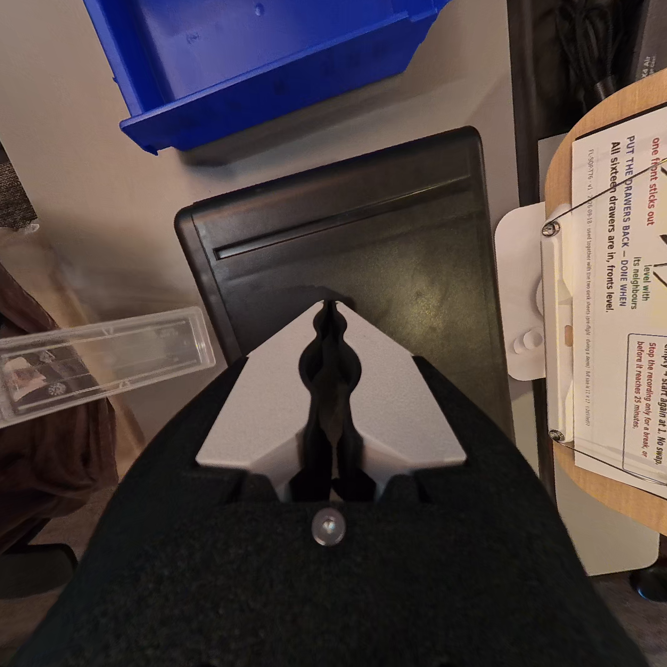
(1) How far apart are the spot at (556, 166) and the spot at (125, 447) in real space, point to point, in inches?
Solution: 27.9 inches.
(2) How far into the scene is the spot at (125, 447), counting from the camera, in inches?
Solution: 20.0 inches.
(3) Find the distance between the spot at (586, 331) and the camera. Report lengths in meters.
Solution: 0.229 meters.
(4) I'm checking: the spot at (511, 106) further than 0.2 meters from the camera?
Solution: Yes.
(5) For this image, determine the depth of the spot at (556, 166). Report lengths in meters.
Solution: 0.216 meters.
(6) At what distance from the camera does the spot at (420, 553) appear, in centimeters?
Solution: 4.6 centimeters.
